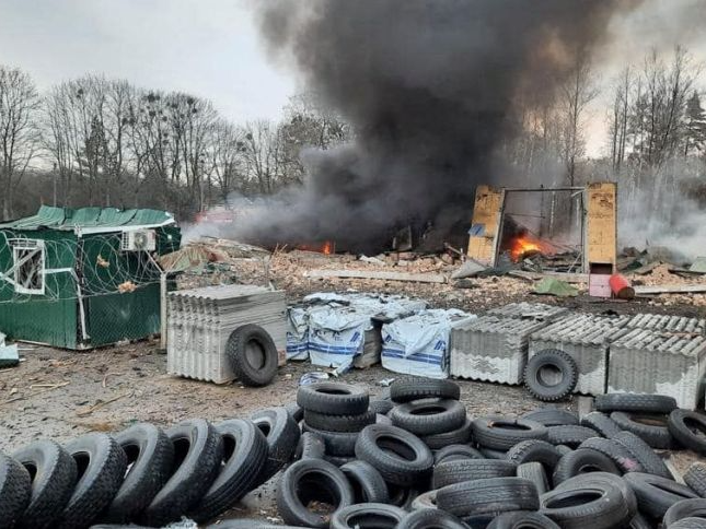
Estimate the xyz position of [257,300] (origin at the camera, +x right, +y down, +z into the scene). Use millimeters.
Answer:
(-1317, 491, 7768)

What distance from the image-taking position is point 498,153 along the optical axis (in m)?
27.3

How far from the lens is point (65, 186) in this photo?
4592 cm

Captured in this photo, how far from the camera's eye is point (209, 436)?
4.06 meters

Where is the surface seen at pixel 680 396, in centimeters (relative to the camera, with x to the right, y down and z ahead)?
(366, 148, 645)

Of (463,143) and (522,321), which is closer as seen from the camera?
(522,321)

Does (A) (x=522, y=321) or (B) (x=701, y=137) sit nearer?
(A) (x=522, y=321)

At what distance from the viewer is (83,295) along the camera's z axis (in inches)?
357

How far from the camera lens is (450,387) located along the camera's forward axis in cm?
536

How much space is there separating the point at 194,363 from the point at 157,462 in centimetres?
383

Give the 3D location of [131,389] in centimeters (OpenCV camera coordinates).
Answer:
(-289, 164, 731)

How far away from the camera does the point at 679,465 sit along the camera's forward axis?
512 cm

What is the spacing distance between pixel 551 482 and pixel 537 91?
24043 millimetres

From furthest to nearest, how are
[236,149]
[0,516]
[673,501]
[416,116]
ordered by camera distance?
[236,149] > [416,116] > [673,501] > [0,516]

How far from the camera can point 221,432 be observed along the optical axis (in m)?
4.41

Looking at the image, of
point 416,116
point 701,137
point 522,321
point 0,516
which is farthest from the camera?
point 701,137

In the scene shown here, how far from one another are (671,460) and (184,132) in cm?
4945

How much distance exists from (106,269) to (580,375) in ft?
24.5

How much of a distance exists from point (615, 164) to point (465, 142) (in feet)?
57.9

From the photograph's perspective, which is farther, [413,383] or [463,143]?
[463,143]

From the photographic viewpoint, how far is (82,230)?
9289mm

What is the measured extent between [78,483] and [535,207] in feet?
114

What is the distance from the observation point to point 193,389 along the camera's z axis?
24.0ft
